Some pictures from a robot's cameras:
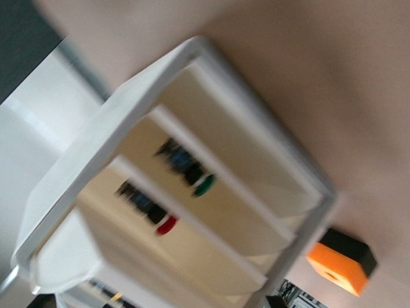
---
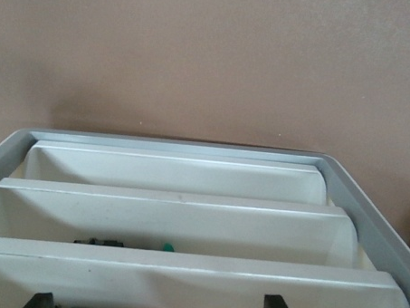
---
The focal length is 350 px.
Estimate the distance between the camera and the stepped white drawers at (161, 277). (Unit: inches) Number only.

7.2

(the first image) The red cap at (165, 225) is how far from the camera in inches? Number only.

16.6

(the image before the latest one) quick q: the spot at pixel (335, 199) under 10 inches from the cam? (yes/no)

No

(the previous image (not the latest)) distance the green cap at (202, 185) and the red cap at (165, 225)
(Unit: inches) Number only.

2.6

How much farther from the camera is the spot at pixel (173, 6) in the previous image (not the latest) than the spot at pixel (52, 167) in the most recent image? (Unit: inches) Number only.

3.0

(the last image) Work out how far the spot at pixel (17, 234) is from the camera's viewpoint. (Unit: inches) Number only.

9.8

